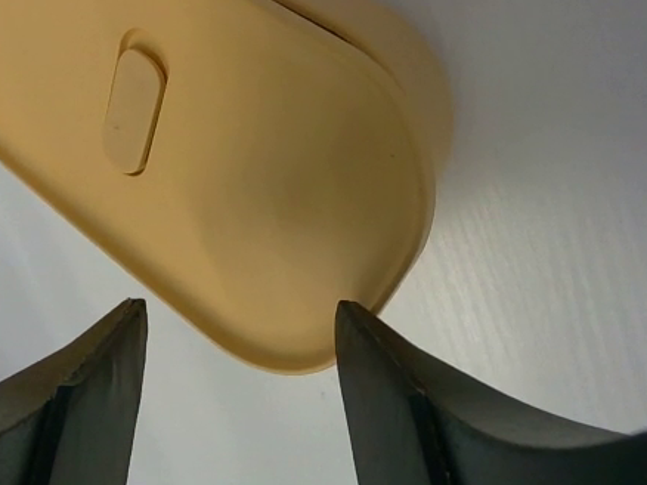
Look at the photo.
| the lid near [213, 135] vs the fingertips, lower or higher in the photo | higher |
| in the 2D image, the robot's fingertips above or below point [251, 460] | above |
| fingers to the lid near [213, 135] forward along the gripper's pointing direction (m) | 0.045 |
